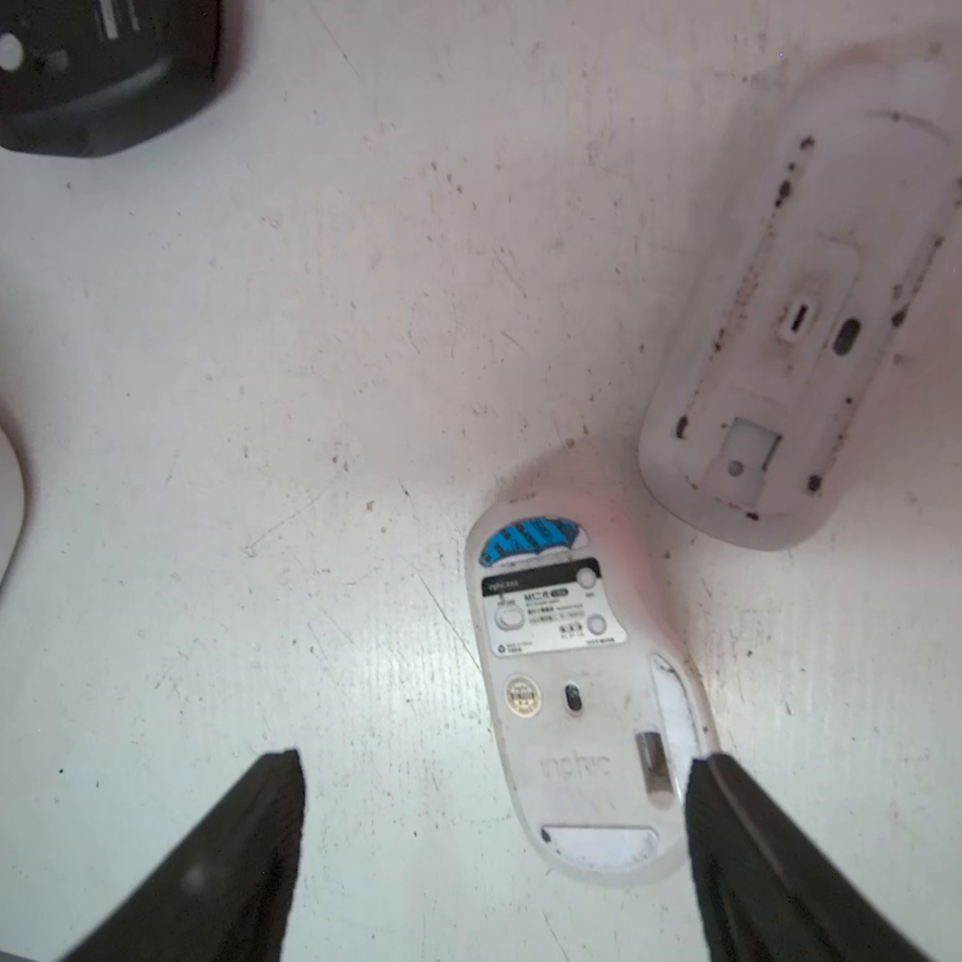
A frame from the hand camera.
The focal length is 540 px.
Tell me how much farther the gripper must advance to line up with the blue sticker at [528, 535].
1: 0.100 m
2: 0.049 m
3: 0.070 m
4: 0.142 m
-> 3
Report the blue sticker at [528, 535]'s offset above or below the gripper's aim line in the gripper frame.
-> Up: 0.005 m
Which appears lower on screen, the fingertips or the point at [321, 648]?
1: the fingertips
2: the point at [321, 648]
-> 1
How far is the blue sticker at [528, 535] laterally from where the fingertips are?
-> Right: 0.005 m
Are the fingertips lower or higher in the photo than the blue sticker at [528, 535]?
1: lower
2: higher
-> 1
